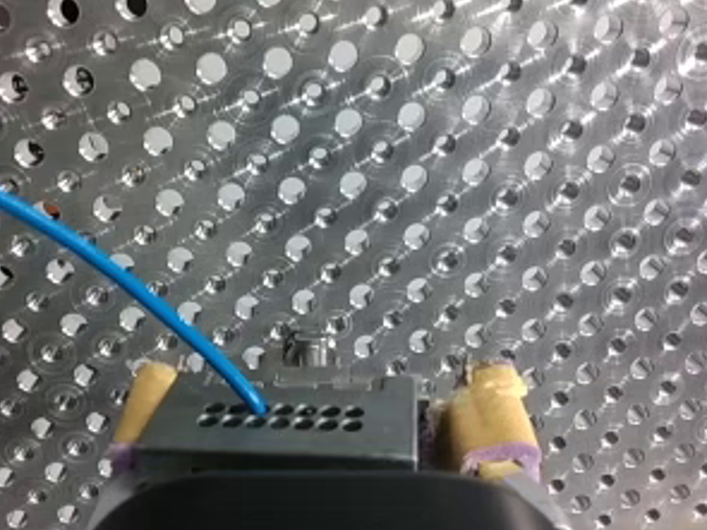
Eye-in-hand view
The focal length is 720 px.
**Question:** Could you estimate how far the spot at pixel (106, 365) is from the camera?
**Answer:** About 27.1 centimetres.

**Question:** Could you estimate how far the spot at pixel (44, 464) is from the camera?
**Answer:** About 28.3 centimetres.

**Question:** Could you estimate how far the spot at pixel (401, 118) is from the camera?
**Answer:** About 24.7 centimetres.

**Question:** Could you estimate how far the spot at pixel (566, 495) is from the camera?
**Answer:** About 31.5 centimetres.

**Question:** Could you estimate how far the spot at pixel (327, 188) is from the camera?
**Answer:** About 25.3 centimetres.

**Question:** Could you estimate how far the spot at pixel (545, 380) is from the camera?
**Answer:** About 29.1 centimetres.

